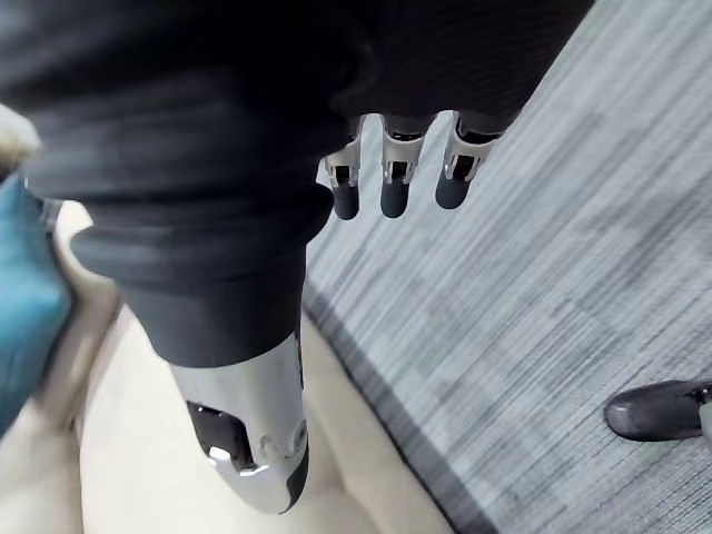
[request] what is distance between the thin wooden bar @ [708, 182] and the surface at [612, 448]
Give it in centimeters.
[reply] No thin wooden bar visible.
